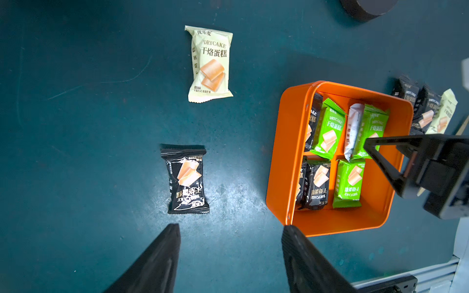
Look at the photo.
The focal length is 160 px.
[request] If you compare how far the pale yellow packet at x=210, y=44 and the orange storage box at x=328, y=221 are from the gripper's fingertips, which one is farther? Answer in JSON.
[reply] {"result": "orange storage box"}
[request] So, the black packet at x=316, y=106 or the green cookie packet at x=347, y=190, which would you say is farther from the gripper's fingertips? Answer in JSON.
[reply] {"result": "green cookie packet"}
